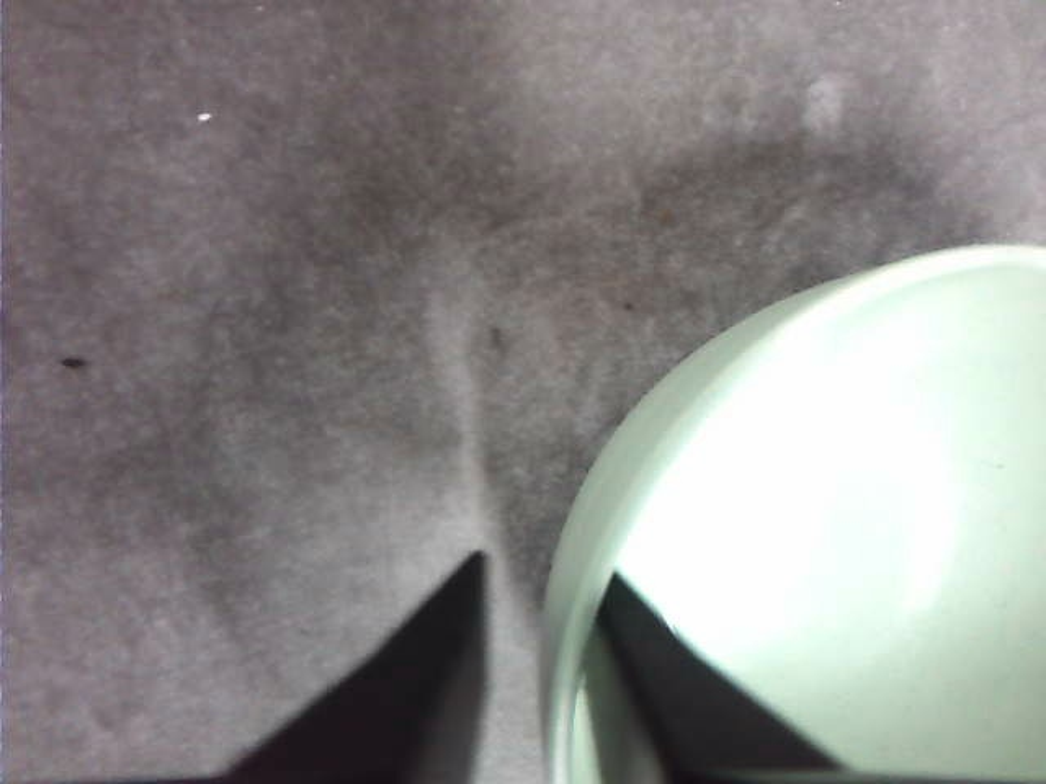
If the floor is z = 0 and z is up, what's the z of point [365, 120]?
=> Its height is 0 centimetres.
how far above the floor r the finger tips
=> The tips are 3 centimetres up.
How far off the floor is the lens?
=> The camera is at 15 centimetres.
